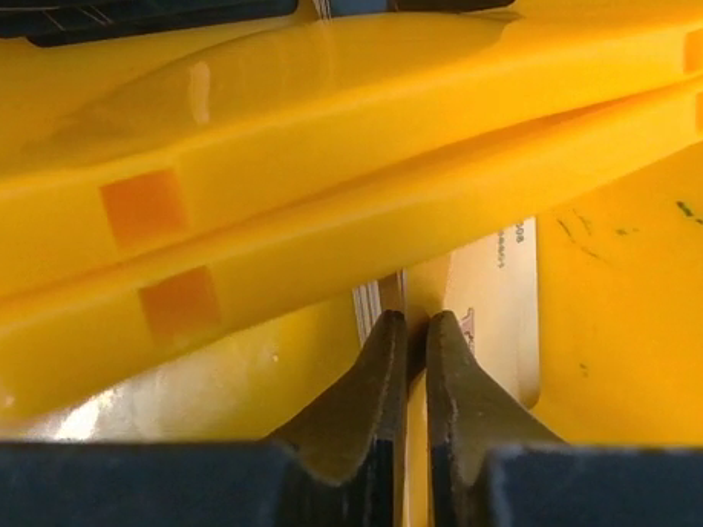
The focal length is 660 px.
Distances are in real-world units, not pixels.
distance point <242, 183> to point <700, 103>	79 millimeters.
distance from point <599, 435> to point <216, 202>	151 millimeters.
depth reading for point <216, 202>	71 millimeters.
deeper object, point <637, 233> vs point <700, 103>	Point <637, 233>.
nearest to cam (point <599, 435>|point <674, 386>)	Point <674, 386>.
